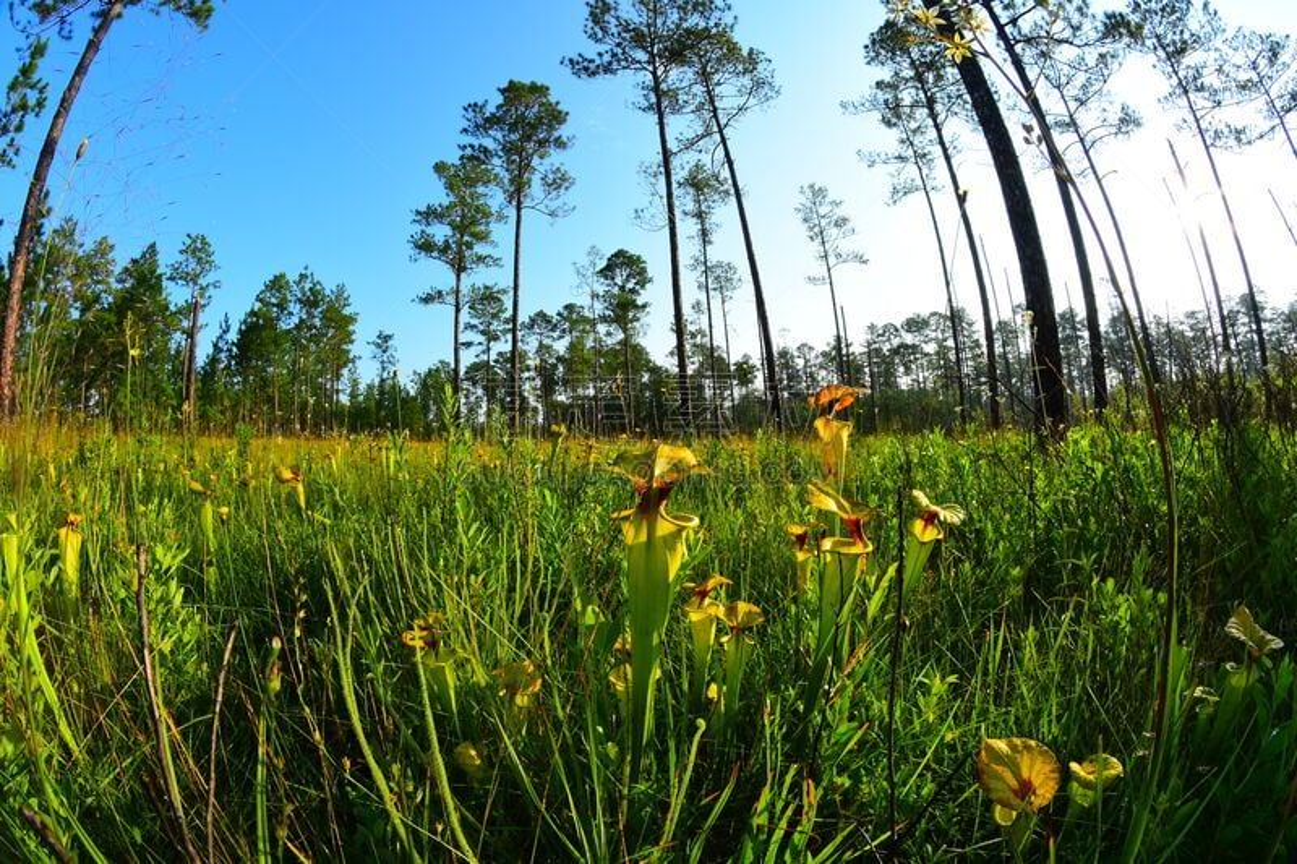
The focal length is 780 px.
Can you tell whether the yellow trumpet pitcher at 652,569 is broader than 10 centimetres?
No
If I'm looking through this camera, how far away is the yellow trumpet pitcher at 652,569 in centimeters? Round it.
116
